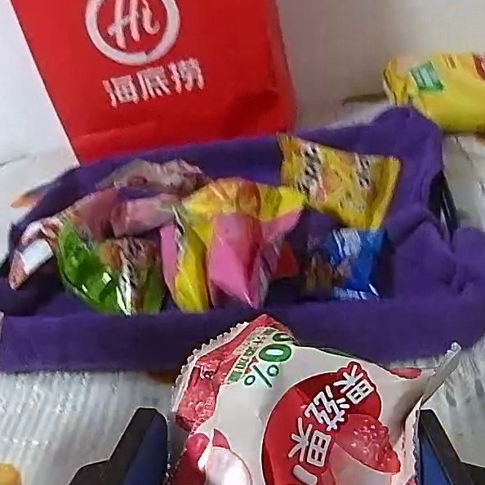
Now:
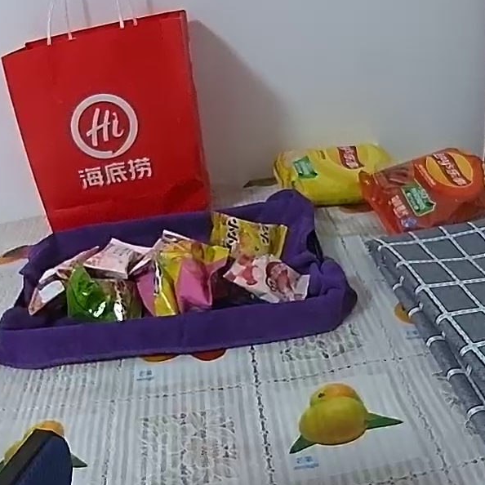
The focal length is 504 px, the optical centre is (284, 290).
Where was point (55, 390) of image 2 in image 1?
[25, 412]
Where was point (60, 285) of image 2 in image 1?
[46, 247]
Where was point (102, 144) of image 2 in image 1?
[131, 45]
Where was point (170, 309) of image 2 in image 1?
[195, 301]
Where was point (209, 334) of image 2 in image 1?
hidden
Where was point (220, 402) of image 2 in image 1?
hidden
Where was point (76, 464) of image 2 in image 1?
out of view
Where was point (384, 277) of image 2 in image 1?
out of view
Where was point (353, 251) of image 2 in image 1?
out of view
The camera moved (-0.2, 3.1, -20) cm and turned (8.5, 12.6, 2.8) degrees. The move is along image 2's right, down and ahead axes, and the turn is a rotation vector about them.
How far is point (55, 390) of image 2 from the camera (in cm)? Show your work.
Same point in image 1: (25, 412)
Lens distortion: too large to triangulate
Depth by eye ≈ 42.1 cm
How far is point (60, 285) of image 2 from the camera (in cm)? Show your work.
Same point in image 1: (46, 247)
Lens distortion: too large to triangulate
Depth by eye ≈ 47.8 cm
